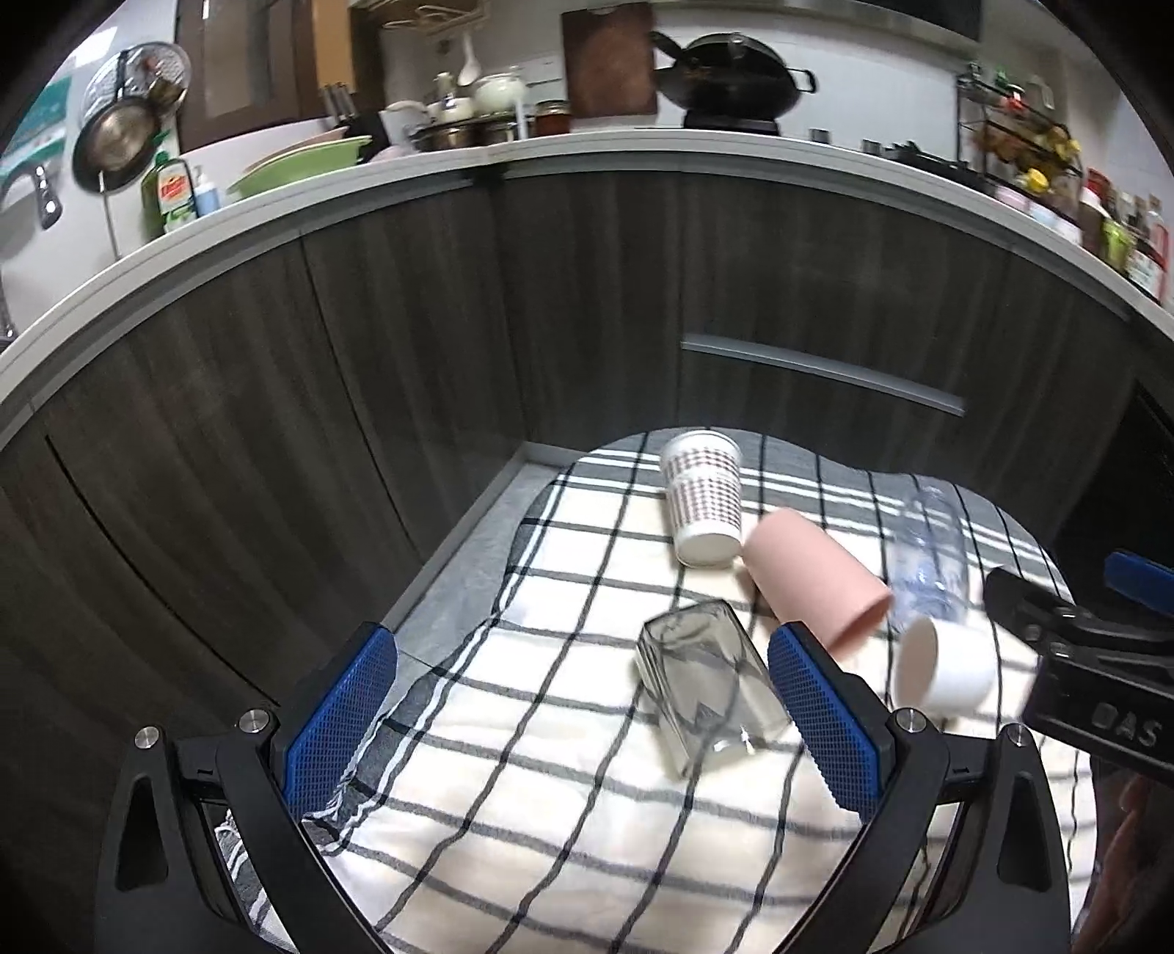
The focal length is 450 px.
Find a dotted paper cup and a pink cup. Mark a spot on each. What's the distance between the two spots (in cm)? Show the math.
Dotted paper cup: pixel (701, 496), depth ≈ 33.5 cm
Pink cup: pixel (815, 580), depth ≈ 26.4 cm
Difference in the image plane ≈ 8.3 cm
Depth difference = 33.5 - 26.4 = 7.1 cm
Distance = sqrt(difference in the image plane^2 + depth difference^2) = sqrt(8.3^2 + 7.1^2) = 10.9 cm
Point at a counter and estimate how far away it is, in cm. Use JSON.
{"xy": [514, 155], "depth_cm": 66.0}
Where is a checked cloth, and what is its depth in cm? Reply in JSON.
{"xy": [558, 830], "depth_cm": 21.2}
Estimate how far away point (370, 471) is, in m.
0.694
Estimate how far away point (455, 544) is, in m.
1.005
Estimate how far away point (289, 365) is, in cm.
49.1
